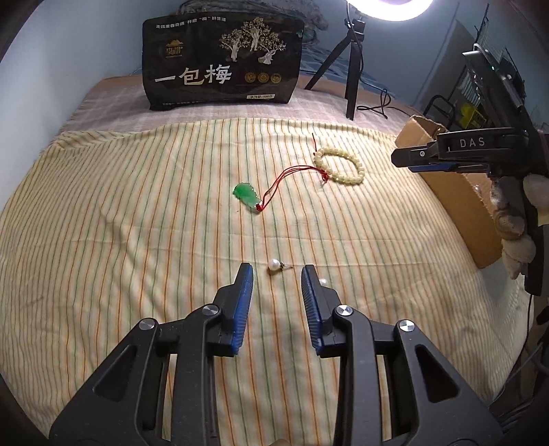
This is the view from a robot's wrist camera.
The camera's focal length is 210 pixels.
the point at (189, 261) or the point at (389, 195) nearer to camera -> The point at (189, 261) is nearer the lens.
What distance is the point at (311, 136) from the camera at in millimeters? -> Around 258 millimetres.
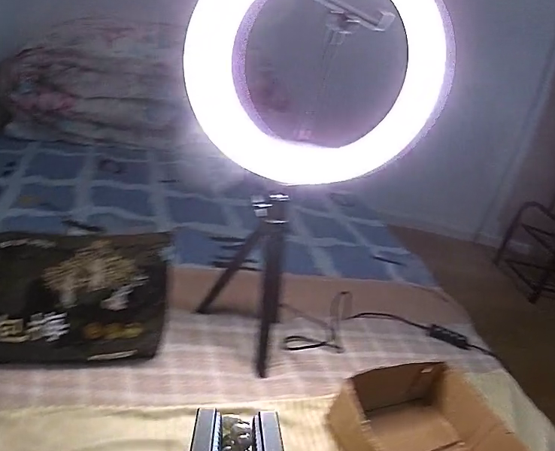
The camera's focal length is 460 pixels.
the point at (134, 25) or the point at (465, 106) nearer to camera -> The point at (134, 25) is nearer the lens.
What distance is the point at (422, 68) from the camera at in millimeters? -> Around 446 millimetres.
